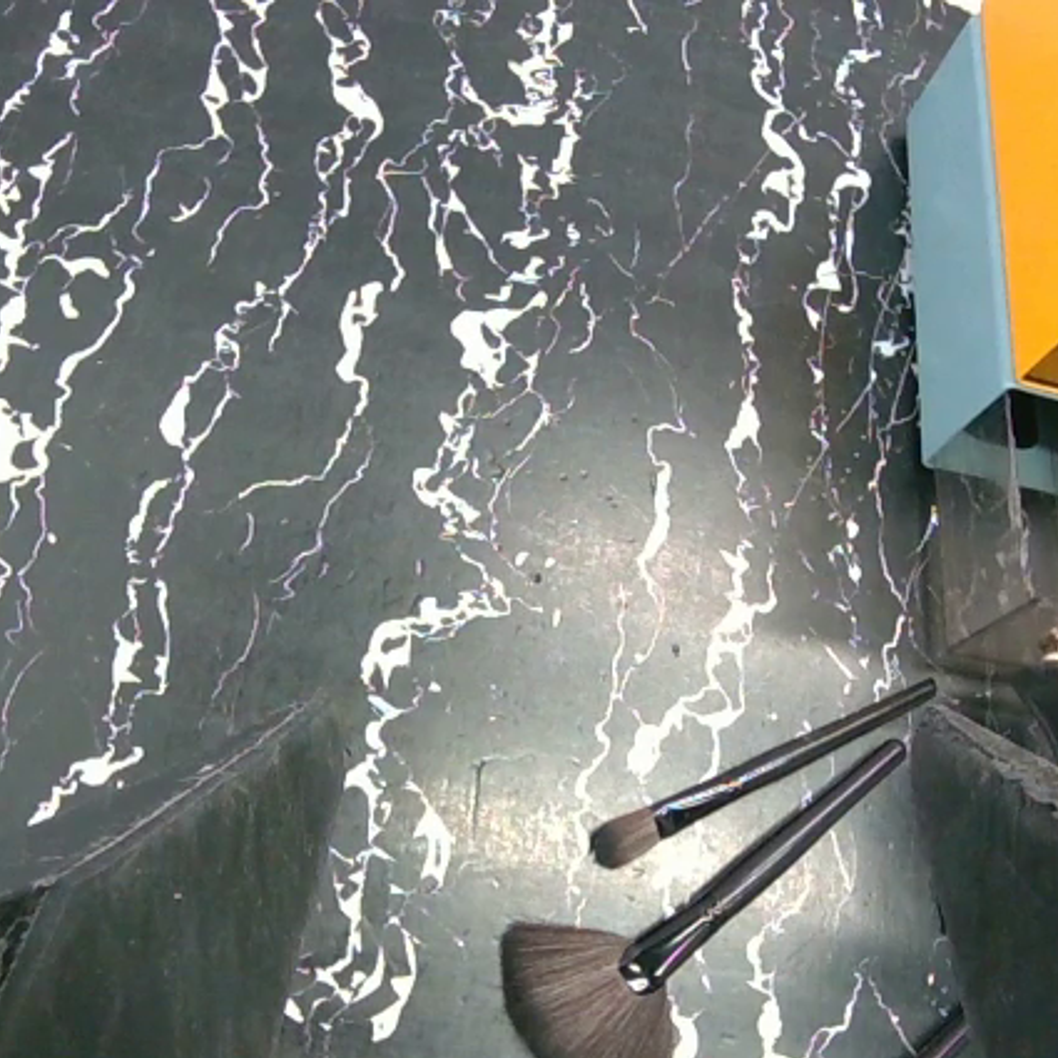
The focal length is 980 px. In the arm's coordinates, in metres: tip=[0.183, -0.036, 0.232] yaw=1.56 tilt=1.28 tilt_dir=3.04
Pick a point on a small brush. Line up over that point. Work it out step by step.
Small brush: pixel (621, 840)
Where the gripper would land: (460, 886)
Offset right in the image ≈ 0.058 m
Offset up in the image ≈ 0.018 m
Image right, in the arm's axes = (cos(yaw), sin(yaw)) = (cos(1.56), sin(1.56)) = (0.011, 1.000)
Image up, in the arm's axes = (-sin(yaw), cos(yaw)) = (-1.000, 0.011)
Move = offset right × image right + offset up × image up = 0.058 × (0.011, 1.000) + 0.018 × (-1.000, 0.011) = (-0.017, 0.058) m
Goal = tip + move = (0.183, -0.036) + (-0.017, 0.058) = (0.166, 0.022) m
Length of the move = √((-0.017)² + 0.058²) = 0.060 m
Already lined up (within 0.02 m)? 0.060 ≥ 0.02, so no
